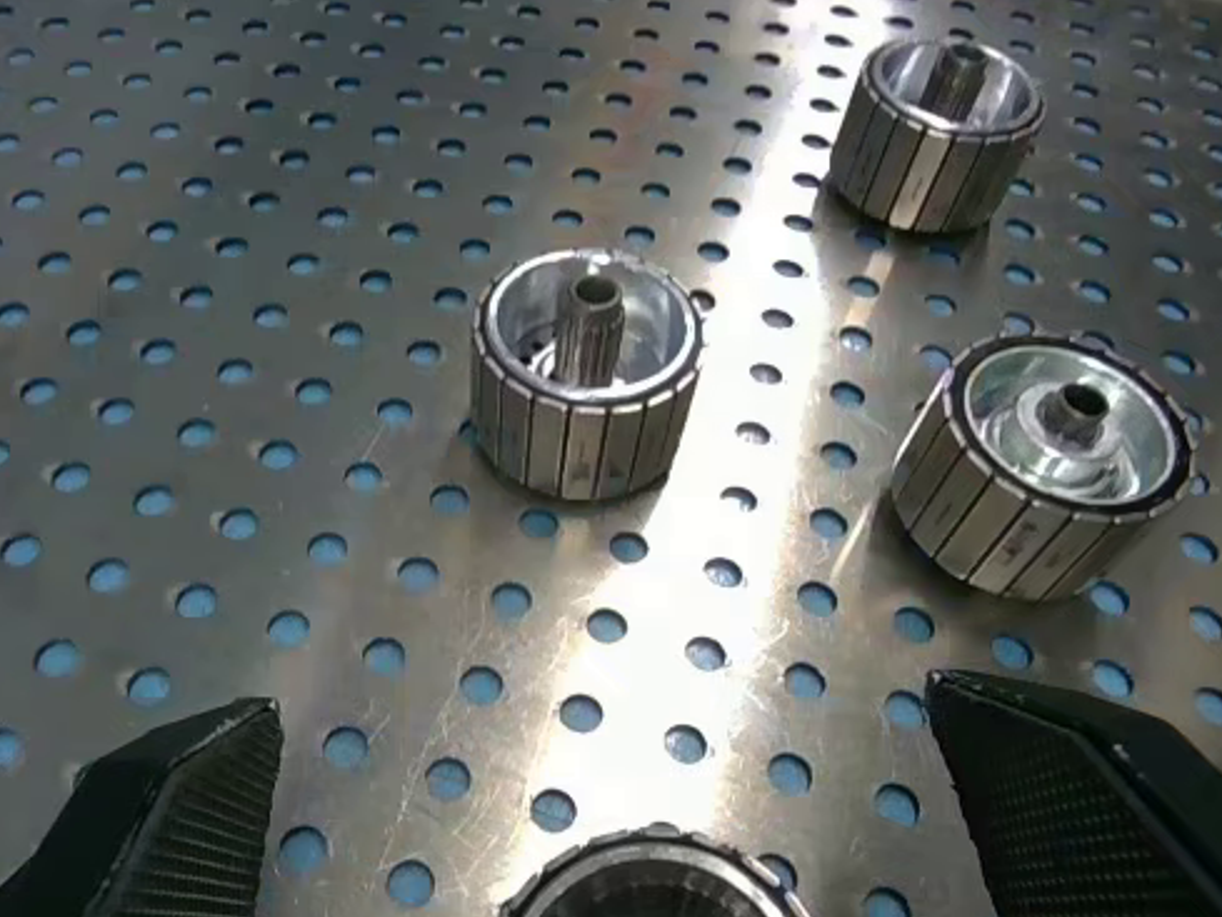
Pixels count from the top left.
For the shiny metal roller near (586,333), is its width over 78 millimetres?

no

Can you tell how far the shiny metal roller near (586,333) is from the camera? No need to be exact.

Its depth is about 6 inches.

